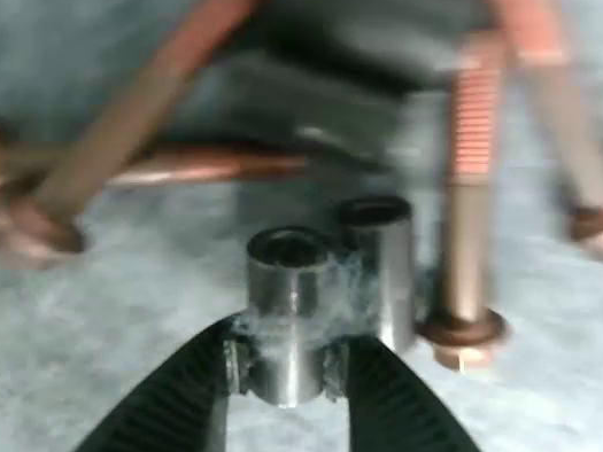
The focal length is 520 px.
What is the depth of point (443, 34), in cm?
9.0
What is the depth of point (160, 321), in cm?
13.5
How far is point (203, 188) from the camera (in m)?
0.119
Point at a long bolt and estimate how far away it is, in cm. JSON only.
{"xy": [32, 227], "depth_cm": 10.1}
